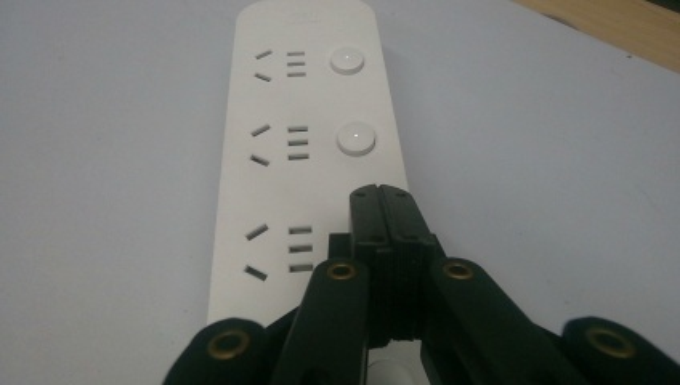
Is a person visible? No
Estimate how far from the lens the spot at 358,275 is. 2.5 in
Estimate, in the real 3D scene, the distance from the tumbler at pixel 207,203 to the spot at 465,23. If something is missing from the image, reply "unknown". unknown
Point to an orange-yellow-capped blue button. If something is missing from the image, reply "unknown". unknown
